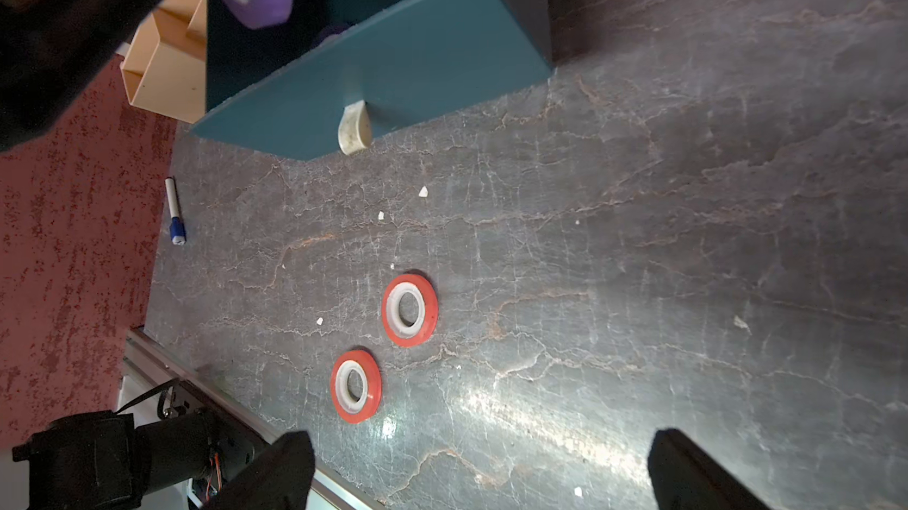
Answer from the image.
In camera coordinates, the red roll at (356, 361) has a depth of 0.31 meters.
